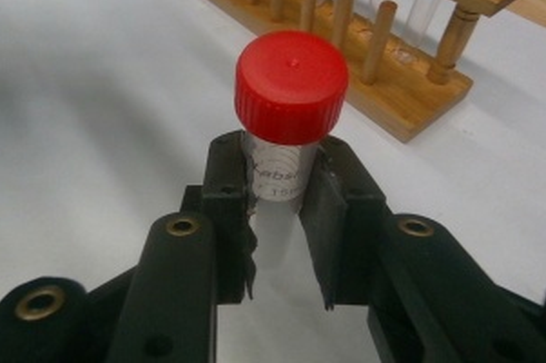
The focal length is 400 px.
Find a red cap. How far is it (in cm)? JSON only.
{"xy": [292, 77], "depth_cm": 6.0}
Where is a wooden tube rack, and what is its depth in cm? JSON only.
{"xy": [407, 95], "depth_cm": 25.1}
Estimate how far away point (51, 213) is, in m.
0.220
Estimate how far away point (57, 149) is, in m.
0.248
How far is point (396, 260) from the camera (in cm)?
6.4
